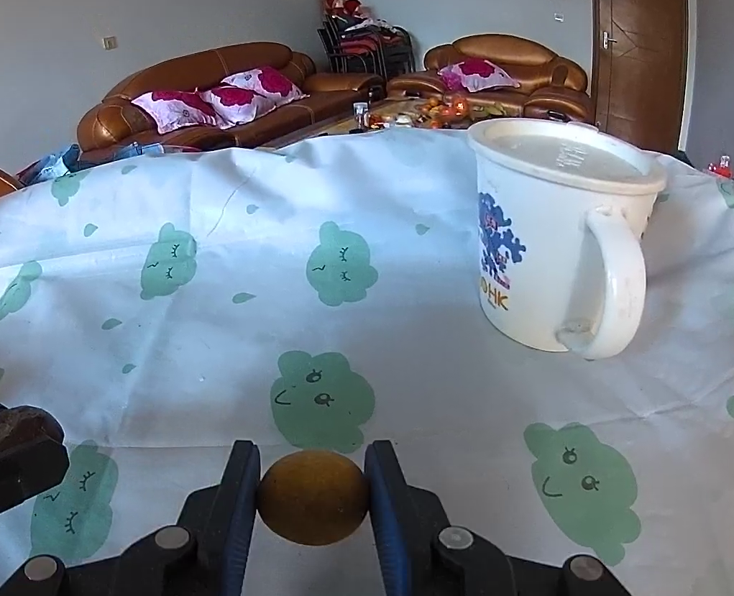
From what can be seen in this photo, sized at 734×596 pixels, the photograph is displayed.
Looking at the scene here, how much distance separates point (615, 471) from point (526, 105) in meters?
3.109

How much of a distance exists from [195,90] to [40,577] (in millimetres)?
2939

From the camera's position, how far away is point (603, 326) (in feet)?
0.504

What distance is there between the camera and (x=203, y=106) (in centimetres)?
222.3

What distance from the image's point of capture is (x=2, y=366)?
0.208 m

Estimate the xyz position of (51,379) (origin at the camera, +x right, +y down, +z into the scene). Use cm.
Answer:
(-17.7, 4.3, 20.0)

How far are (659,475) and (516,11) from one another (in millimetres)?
4178

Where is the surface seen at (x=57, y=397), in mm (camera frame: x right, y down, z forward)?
(-164, 50, 189)

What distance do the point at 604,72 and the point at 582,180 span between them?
13.485 feet

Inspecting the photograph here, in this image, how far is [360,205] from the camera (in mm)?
288

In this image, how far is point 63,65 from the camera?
1922 millimetres

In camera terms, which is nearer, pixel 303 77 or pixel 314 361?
pixel 314 361

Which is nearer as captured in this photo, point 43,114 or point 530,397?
point 530,397

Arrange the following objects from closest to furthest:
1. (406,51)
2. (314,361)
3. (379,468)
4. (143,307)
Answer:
(379,468) < (314,361) < (143,307) < (406,51)

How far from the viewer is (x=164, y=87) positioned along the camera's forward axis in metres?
2.317

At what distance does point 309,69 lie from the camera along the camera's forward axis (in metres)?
3.332

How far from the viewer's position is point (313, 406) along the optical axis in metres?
0.184

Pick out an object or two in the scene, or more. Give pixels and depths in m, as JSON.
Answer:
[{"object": "white cartoon-print mug", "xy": [556, 248], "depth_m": 0.175}, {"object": "small yellow-brown round fruit", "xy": [313, 496], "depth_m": 0.099}]
